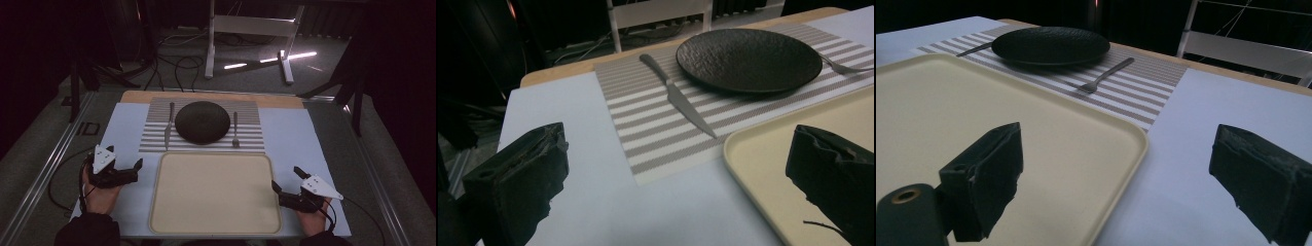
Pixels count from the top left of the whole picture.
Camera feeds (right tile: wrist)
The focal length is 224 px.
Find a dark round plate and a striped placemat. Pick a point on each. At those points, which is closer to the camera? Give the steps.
Dark round plate: pixel (1049, 46), depth ≈ 42.7 cm
Striped placemat: pixel (1143, 89), depth ≈ 32.7 cm
Compare the depths: 32.7 < 42.7
Answer: striped placemat
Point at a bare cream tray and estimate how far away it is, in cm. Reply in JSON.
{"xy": [939, 107], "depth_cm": 26.0}
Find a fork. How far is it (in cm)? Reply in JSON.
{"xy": [1102, 77], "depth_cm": 34.6}
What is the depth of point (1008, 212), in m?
0.16
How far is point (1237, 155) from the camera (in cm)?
8.0
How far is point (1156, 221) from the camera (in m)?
0.17
